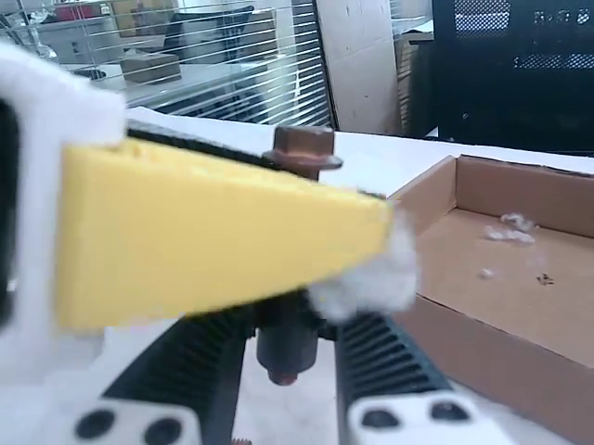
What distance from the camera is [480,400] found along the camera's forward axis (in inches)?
7.01

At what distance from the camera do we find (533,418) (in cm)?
16.6

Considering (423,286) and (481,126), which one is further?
(481,126)

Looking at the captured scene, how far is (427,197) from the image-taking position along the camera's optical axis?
28.4cm

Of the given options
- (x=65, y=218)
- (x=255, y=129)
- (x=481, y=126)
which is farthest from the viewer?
(x=481, y=126)

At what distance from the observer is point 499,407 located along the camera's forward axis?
174 millimetres

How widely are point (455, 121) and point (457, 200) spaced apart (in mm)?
457

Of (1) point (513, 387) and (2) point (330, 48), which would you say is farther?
(2) point (330, 48)

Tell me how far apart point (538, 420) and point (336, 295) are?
0.117m

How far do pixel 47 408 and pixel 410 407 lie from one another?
0.189 metres

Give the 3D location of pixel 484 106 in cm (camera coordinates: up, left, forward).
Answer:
(19.1, -29.6, 68.9)

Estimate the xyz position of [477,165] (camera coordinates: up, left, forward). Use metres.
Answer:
(0.041, -0.123, 0.298)

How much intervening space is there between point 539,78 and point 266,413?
659 mm

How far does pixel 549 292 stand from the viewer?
9.12 inches

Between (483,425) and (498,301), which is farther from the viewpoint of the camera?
(498,301)

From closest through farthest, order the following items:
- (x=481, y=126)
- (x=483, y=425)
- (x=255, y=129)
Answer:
1. (x=483, y=425)
2. (x=255, y=129)
3. (x=481, y=126)

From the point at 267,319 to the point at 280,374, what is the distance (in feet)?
0.057

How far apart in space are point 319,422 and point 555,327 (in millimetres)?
128

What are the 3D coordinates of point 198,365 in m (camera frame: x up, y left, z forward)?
(-0.030, 0.022, 0.089)

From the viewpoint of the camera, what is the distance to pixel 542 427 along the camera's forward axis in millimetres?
164

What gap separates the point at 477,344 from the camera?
0.169 meters

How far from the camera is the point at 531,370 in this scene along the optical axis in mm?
157

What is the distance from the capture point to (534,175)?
10.90 inches
